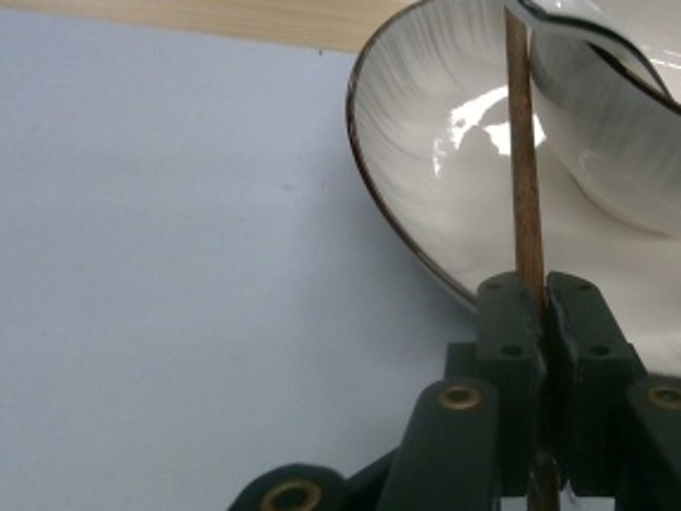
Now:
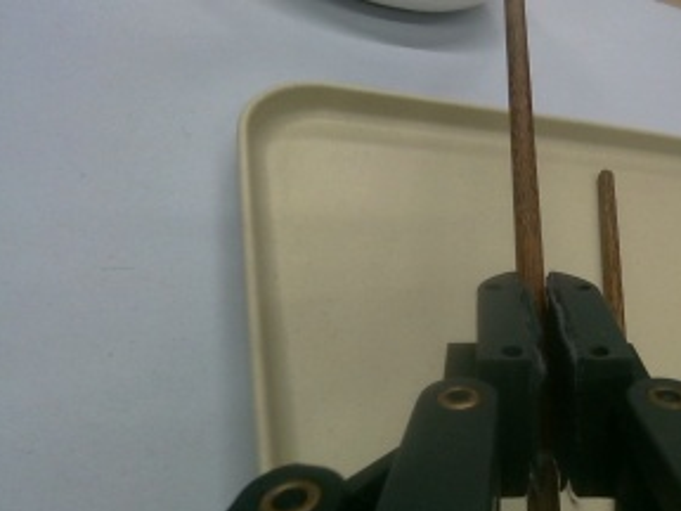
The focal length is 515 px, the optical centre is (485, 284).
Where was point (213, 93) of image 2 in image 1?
out of view
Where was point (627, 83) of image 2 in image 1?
out of view
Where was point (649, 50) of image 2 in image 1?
out of view
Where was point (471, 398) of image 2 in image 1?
on the gripper
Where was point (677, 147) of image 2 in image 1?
out of view
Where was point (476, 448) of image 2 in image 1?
on the gripper
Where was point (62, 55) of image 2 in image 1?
out of view
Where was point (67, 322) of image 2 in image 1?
out of view
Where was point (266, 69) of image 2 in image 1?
out of view
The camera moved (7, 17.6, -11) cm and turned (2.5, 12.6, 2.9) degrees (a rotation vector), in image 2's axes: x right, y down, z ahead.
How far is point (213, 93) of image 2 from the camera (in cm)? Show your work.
In image 1: out of view, so can't triangulate
Depth by eye ≈ 19.8 cm
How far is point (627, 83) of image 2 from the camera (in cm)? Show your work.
In image 1: out of view, so can't triangulate
Depth by eye ≈ 34.9 cm
